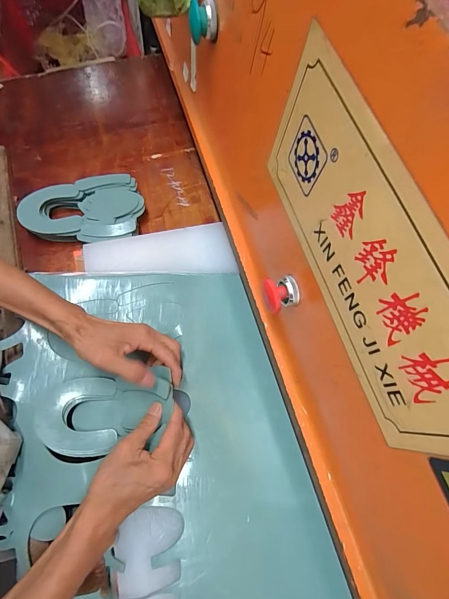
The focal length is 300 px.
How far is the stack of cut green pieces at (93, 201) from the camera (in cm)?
54.6
